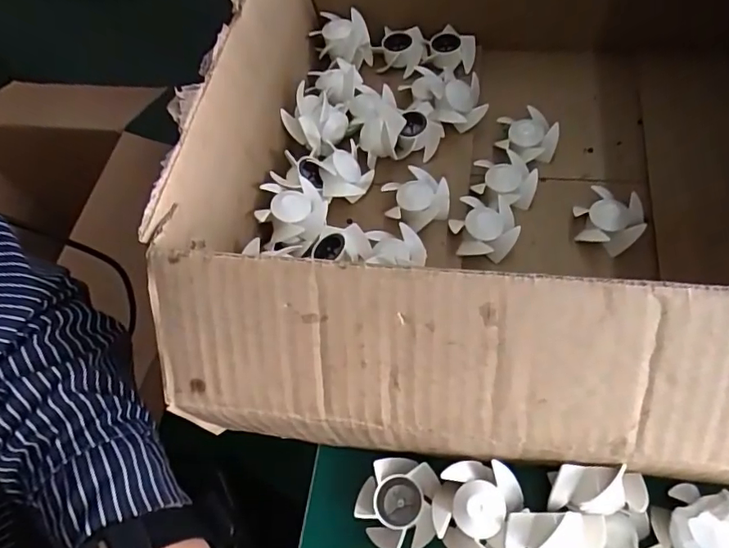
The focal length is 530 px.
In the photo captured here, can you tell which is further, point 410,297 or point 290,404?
point 290,404

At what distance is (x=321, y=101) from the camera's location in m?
0.377

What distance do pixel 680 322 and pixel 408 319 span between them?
0.105m

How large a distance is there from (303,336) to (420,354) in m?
0.052

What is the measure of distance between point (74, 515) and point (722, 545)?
295 millimetres

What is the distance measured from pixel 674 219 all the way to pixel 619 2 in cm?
16.8

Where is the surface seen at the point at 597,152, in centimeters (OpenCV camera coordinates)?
(16.8, -8.7, 36.4)

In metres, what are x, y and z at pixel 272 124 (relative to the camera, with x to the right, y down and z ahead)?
(-0.062, -0.103, 0.366)

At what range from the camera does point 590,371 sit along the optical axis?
20.7cm

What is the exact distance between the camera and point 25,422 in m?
0.306

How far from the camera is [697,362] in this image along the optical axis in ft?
0.640

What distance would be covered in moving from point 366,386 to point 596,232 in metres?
0.185

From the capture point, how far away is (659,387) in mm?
203

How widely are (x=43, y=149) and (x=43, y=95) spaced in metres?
0.201

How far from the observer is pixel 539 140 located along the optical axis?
355 millimetres

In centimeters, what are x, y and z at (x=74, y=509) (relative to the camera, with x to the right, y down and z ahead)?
(-14.4, 11.7, 28.1)

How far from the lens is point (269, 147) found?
36.2 centimetres

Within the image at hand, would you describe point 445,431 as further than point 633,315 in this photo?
Yes

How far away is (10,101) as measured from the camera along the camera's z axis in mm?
1152

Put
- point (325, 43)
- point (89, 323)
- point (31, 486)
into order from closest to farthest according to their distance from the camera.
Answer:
point (31, 486) < point (89, 323) < point (325, 43)

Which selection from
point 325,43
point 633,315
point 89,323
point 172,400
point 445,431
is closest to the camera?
point 633,315

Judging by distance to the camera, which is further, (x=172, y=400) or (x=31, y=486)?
(x=31, y=486)

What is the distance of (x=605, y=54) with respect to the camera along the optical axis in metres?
0.407
